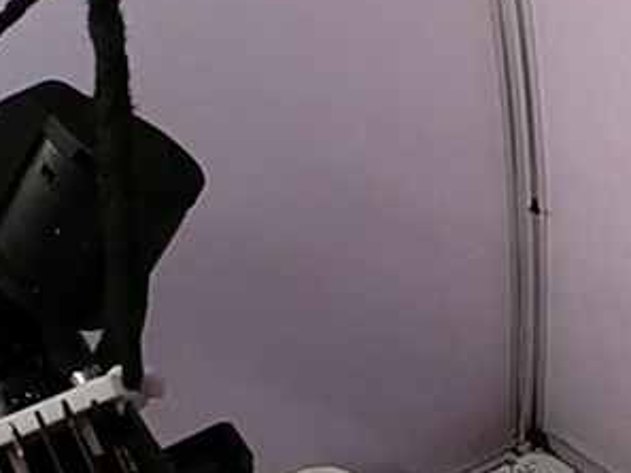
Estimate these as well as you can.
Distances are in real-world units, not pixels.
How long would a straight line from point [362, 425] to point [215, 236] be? Point [362, 425] and point [215, 236] are 0.281 metres apart.
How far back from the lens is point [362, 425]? Point [362, 425] lies at roughly 0.771 metres from the camera.
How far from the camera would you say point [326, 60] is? As far as I can tell, point [326, 60] is 0.647 metres from the camera.
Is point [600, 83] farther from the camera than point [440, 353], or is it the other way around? Checking point [600, 83] against point [440, 353], the farther from the camera turns out to be point [440, 353].
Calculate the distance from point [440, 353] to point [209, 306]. Going straight from point [440, 353] to point [209, 306] covers 0.283 metres.
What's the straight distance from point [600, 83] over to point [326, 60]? From point [600, 83] to point [326, 60] it is 0.262 metres.
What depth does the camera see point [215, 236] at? In camera coordinates, point [215, 236] has a depth of 0.639 metres.
